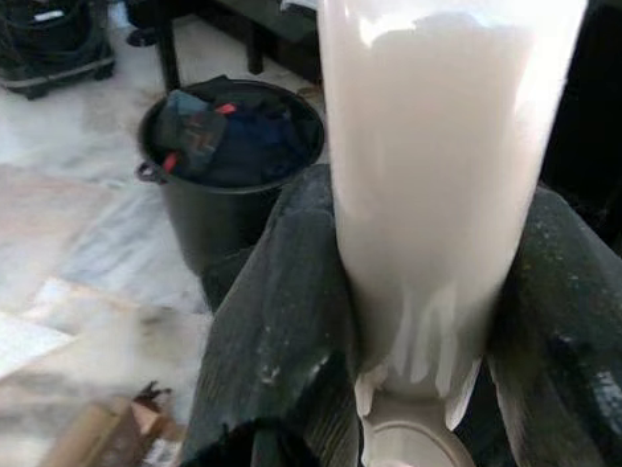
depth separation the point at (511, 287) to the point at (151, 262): 967 mm
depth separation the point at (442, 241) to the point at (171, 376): 826 mm
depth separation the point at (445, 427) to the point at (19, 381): 804 mm
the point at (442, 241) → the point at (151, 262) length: 1023 mm
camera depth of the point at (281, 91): 928 mm
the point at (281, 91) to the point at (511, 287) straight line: 903 mm
